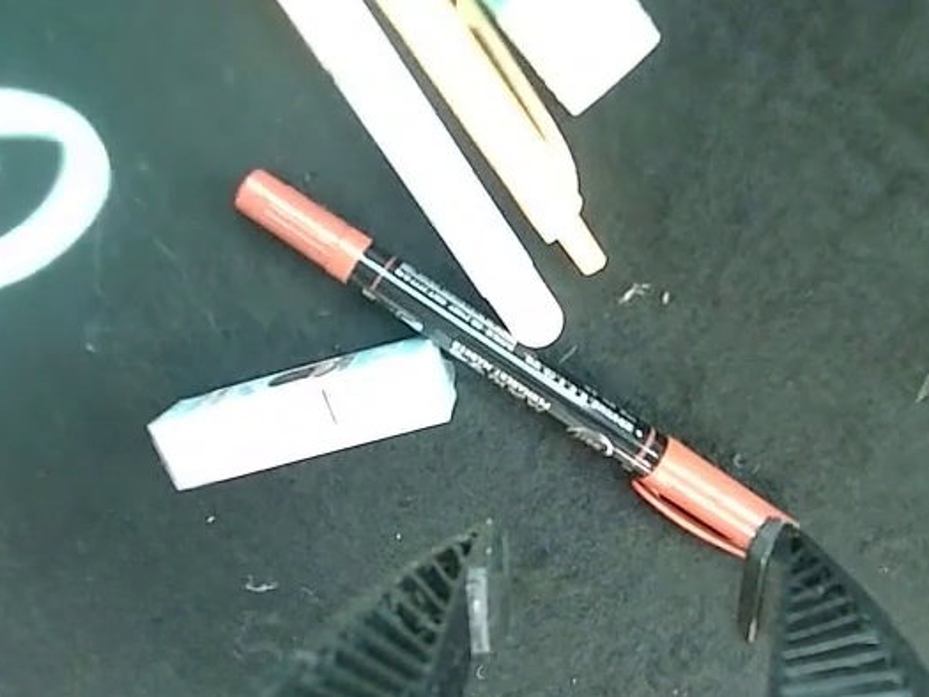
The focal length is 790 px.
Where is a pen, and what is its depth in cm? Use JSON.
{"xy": [512, 363], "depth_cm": 18.1}
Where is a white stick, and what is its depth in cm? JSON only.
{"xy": [430, 168], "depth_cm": 16.7}
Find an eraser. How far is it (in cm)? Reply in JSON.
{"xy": [307, 413], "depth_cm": 17.1}
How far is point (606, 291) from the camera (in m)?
0.182
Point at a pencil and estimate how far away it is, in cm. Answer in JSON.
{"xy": [512, 124], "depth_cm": 16.6}
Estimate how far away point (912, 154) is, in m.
0.175
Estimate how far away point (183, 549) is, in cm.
20.0
